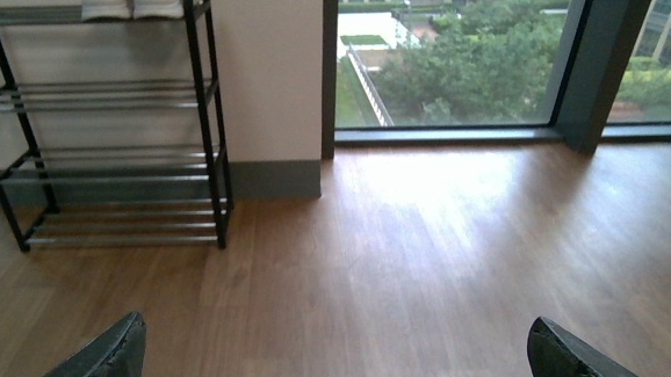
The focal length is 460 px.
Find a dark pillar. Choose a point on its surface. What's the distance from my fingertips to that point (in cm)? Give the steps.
Where the fingertips would meet: at (336, 328), depth ≈ 10.0 cm
Dark pillar: at (608, 34), depth ≈ 128.9 cm
Ahead = object depth − fingertip depth = 128.9 − 10.0 = 118.9 cm
Right of the fingertips ≈ 86.3 cm
Down from the fingertips ≈ -56.0 cm
Distance = √(ahead² + right² + down²) = √(118.9² + 86.3² + (-56.0)²) = 157.2 cm
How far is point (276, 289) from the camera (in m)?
0.912
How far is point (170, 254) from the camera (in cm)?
101.4
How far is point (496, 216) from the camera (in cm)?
114.1
